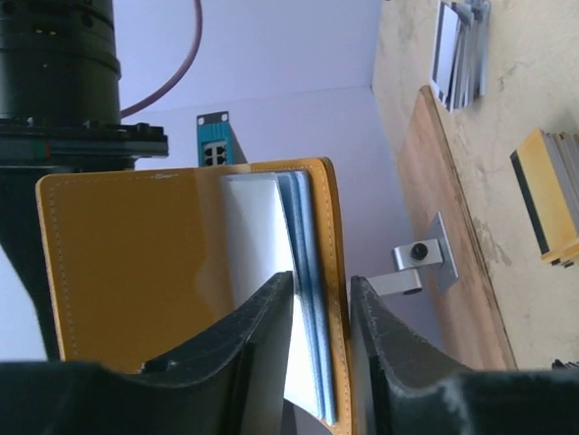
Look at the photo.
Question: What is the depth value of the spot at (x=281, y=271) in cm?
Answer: 15

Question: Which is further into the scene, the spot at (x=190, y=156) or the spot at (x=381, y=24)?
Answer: spot at (x=190, y=156)

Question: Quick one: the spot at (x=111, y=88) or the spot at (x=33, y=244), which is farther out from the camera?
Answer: spot at (x=111, y=88)

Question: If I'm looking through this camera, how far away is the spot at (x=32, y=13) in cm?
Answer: 20

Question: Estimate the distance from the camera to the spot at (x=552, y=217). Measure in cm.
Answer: 28

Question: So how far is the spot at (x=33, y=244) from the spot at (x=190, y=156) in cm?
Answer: 82

